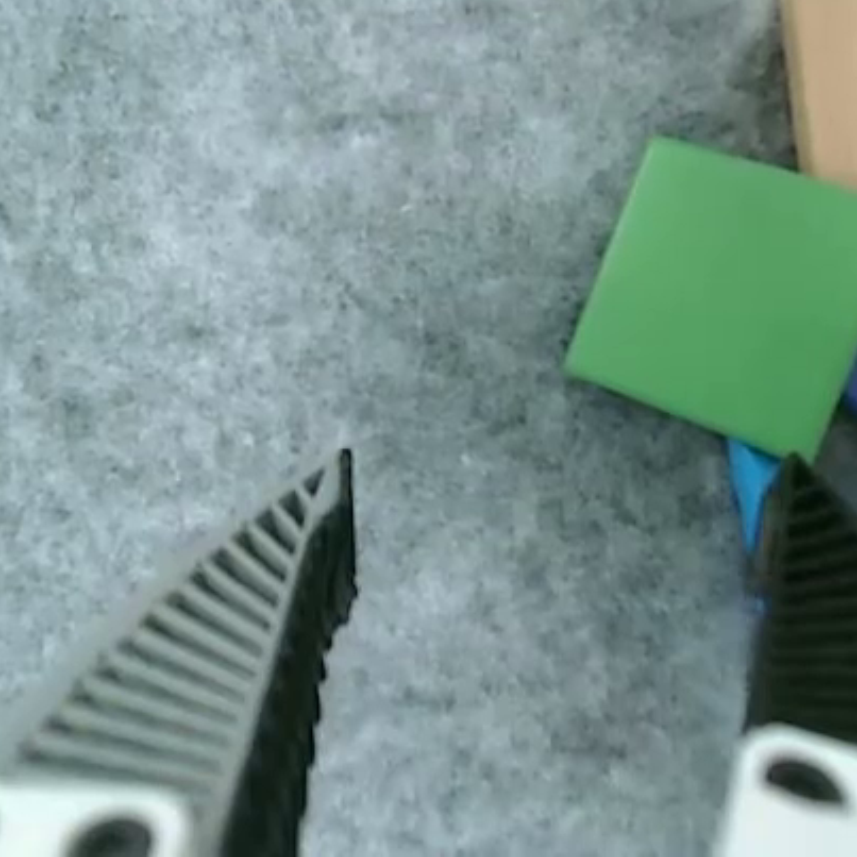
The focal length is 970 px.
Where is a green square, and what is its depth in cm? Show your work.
Pixel: (747, 271)
Endpoints: (688, 418), (784, 170)
Apparent size = √((784 − 688)² + (418 − 170)²) = 266 px
Actual size ≈ 3.4 cm
Distance = focal length × actual size ÷ apparent size = 970 × 3.4 ÷ 266 = 12.4 cm
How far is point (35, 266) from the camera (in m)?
0.15
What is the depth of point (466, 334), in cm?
14.1
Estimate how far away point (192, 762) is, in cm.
8.3
